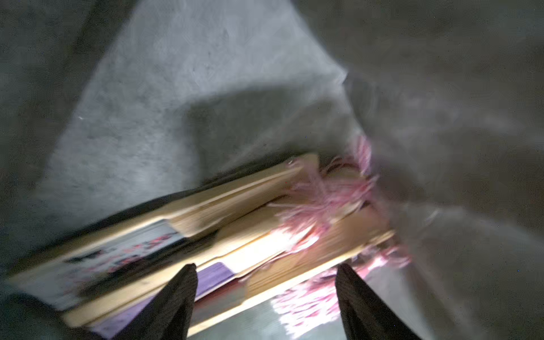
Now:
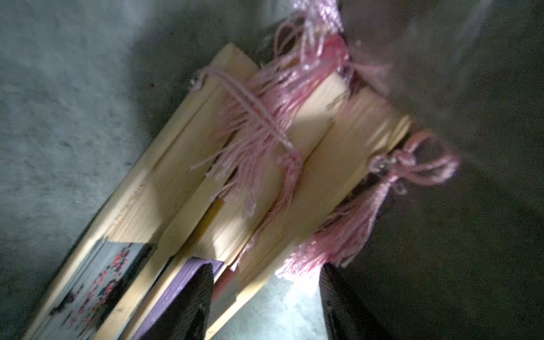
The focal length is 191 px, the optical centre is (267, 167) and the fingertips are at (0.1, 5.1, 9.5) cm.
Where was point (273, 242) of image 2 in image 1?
[283, 272]
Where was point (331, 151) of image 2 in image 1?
[344, 230]
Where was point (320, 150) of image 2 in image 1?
[337, 227]
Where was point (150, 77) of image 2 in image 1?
[267, 141]
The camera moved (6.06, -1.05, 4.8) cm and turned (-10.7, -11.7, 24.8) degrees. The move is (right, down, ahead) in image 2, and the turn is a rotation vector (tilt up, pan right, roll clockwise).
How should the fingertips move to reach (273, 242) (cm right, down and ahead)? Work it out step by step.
Match in image 1: (283, 272)
Lens distortion: small
Corrected for the turn = (283, 272) rotated by (10.7, 11.7, -24.8) degrees = (355, 211)
Shift in x = 355 - 273 = 82 px
Pixels from centre = 355 - 267 = 88 px
Depth = (focal length × move right - pixels from centre × move ahead) / shift = (191 × 6.06 - 88 × 4.8) / 82 = (1157.46 - 422.4) / 82 = 735.06 / 82 = 9.0 cm
Right of the camera ≈ 0.3 cm
Down from the camera ≈ 3.3 cm
From the fingertips = (right, down, depth) - fingertips = (0.3, 3.3, 9.0) - (0.1, 5.1, 9.5) = (0.2, -1.8, -0.5) cm
Between the fingers? no
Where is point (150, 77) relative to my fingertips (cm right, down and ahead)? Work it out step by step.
Match in image 1: (267, 141)
Lens distortion: small
Corrected for the turn = (267, 141) rotated by (10.7, 11.7, -24.8) degrees = (287, 98)
Shift in x = 287 - 150 = 137 px
Pixels from centre = 287 - 267 = 20 px
Depth = (focal length × move right - pixels from centre × move ahead) / shift = (191 × 6.06 - 20 × 4.8) / 137 = (1157.46 - 96) / 137 = 1061.46 / 137 = 7.7 cm
Right of the camera ≈ -4.8 cm
Down from the camera ≈ -3.4 cm
From the fingertips = (right, down, depth) - fingertips = (-4.8, -3.4, 7.7) - (0.1, 5.1, 9.5) = (-4.9, -8.5, -1.8) cm
Between the fingers? no
